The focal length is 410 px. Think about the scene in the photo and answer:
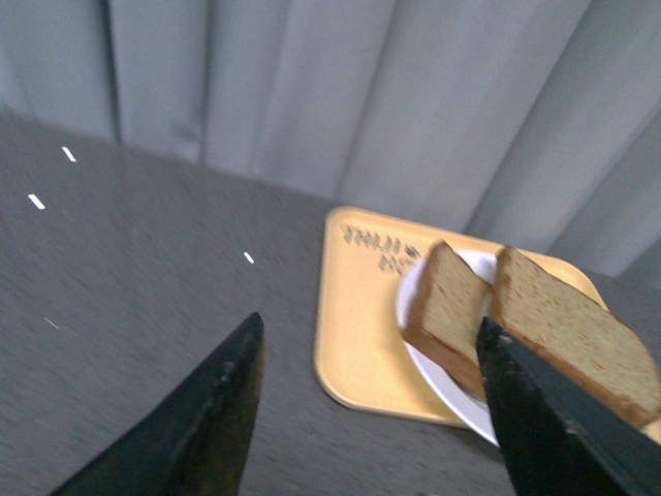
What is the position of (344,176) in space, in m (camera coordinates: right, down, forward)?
(0.016, -0.087, 0.459)

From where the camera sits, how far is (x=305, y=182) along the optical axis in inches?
18.35

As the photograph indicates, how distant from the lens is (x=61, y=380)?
260mm

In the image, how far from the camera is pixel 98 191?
1.320 ft

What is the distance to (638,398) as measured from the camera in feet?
0.979

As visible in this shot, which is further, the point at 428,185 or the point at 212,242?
the point at 428,185

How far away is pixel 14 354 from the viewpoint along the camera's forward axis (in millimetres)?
264

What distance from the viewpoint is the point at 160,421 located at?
0.220 feet

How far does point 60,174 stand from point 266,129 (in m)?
0.209

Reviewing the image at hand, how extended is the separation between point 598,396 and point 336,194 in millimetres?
311

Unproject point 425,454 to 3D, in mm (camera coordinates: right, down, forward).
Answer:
(67, 142, 291)

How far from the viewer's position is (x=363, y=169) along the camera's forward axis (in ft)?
1.484

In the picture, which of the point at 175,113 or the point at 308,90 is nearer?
the point at 308,90

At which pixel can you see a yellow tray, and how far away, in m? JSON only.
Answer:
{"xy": [363, 341], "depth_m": 0.350}

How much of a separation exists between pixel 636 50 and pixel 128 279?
0.474 m

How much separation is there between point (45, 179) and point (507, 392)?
17.77 inches

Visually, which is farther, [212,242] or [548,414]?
[212,242]

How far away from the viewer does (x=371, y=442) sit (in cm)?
28.6
